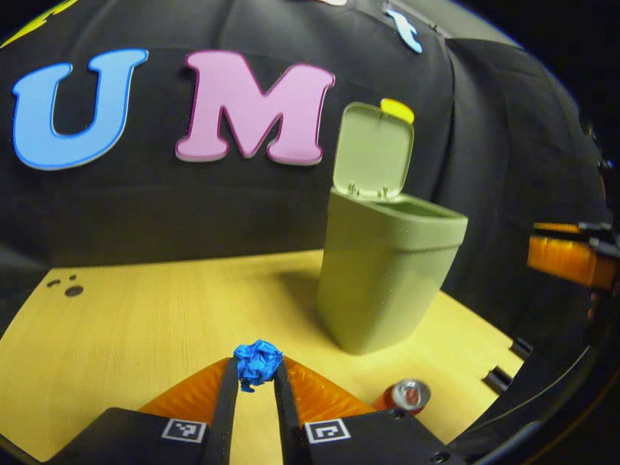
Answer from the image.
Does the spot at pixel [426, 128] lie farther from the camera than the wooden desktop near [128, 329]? Yes
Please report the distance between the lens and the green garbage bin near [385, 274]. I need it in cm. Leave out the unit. 33.4
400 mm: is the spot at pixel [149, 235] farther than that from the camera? Yes
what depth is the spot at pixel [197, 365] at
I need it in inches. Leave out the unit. 11.8
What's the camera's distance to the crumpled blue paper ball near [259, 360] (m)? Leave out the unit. 0.117
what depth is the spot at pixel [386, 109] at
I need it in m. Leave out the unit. 0.648
